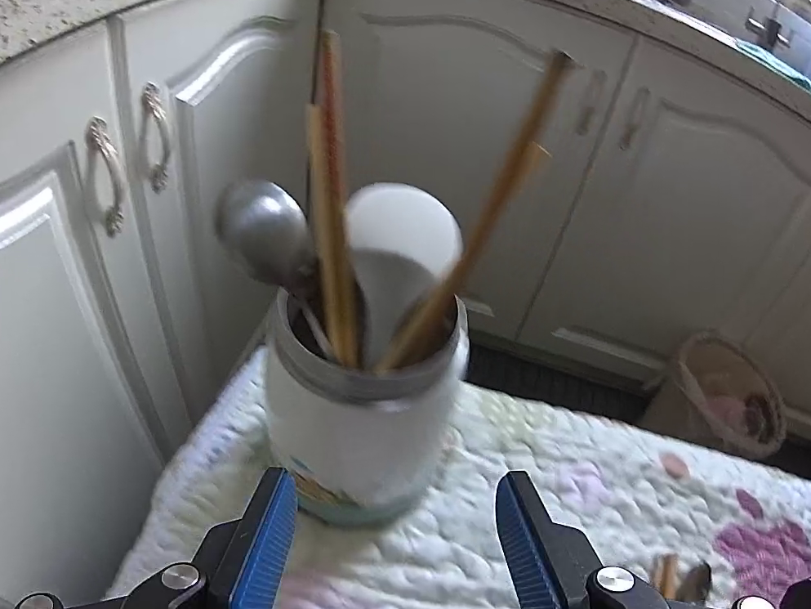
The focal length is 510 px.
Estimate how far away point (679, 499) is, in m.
0.31
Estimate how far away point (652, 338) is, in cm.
91.5
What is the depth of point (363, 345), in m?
0.25
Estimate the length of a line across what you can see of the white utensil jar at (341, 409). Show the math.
True size ≈ 8.6 cm
Opposite edges: (265, 405), (449, 416)
Apparent size = √((449 - 265)² + (416 - 405)²) = 184 px
